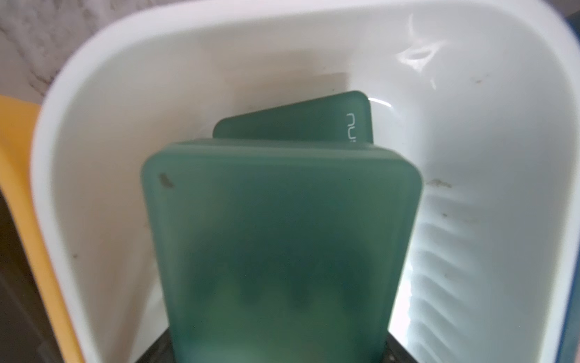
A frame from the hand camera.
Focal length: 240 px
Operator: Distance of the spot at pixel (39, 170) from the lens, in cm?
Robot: Roughly 6 centimetres.
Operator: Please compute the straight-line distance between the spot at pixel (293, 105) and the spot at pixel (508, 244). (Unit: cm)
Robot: Roughly 9 centimetres.
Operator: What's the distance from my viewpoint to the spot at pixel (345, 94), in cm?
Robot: Roughly 10 centimetres.
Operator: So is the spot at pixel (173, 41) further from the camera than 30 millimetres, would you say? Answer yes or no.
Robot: Yes.
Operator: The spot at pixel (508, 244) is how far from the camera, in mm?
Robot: Roughly 81 millimetres.
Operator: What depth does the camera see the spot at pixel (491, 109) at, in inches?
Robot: Roughly 3 inches.
